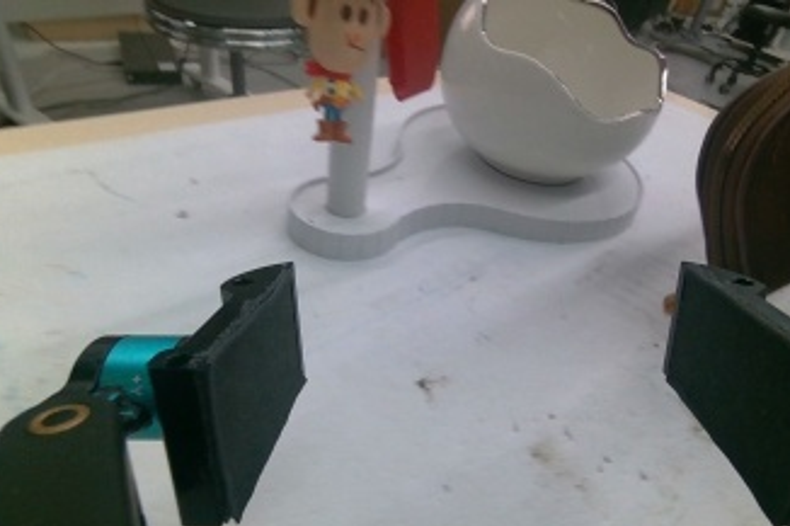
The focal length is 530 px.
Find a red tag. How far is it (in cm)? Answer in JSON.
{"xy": [415, 42], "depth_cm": 22.2}
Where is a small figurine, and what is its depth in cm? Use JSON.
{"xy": [342, 23], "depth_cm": 17.6}
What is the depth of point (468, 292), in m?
0.256
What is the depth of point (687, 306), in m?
0.100
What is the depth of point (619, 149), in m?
0.296
